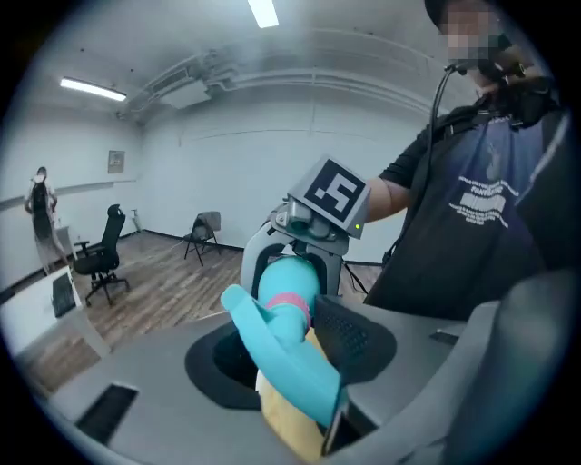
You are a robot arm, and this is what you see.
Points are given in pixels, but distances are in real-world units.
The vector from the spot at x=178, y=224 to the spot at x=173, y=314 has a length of 2.51 metres.
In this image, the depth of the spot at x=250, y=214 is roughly 2.51 metres.
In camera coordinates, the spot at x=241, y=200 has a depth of 2.45 metres.
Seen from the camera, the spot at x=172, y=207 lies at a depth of 2.69 metres.
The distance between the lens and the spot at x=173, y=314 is 1.06 metres.
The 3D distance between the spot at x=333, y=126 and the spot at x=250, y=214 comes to 2.15 metres.
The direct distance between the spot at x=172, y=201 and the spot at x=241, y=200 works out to 1.95 metres.
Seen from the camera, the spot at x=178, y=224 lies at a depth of 2.80 metres.
